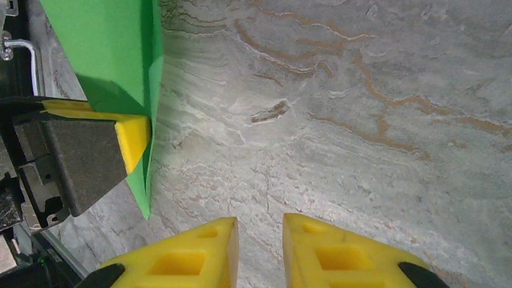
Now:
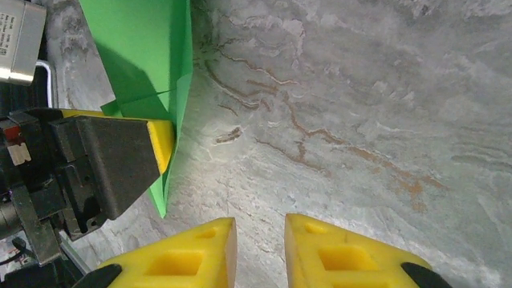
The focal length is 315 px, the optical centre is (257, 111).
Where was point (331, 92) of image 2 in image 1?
[431, 45]
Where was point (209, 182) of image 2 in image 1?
[240, 172]
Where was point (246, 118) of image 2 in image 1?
[296, 88]
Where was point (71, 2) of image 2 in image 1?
out of view
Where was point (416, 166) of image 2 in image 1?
out of view
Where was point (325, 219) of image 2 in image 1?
[418, 215]
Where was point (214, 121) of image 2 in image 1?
[248, 96]
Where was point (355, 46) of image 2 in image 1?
out of view
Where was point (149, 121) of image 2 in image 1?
moved
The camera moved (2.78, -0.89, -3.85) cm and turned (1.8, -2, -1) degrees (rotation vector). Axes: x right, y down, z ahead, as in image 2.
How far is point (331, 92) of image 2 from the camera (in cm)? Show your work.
In image 1: (431, 45)
Lens distortion: small
With the camera's turn undone = (431, 45) rotated by (-1.8, 2, 1) degrees = (446, 57)
Parallax in x = 446 − 331 = 115 px
Pixels from centre = 446 − 257 = 189 px
Depth = (focal length × move right − pixels from centre × move ahead) ÷ parallax = (315 × 2.78 − 189 × (-3.85)) ÷ 115 = (875.7 − (-727.65)) ÷ 115 = 1603.35 ÷ 115 = 13.9 cm
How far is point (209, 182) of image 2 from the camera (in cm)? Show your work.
In image 1: (240, 172)
Lens distortion: small
With the camera's turn undone = (240, 172) rotated by (-1.8, 2, 1) degrees = (250, 182)
Parallax in x = 250 − 209 = 41 px
Pixels from centre = 250 − 257 = -7 px
Depth = (focal length × move right − pixels from centre × move ahead) ÷ parallax = (315 × 2.78 − (-7) × (-3.85)) ÷ 41 = (875.7 − 26.95) ÷ 41 = 848.75 ÷ 41 = 20.7 cm
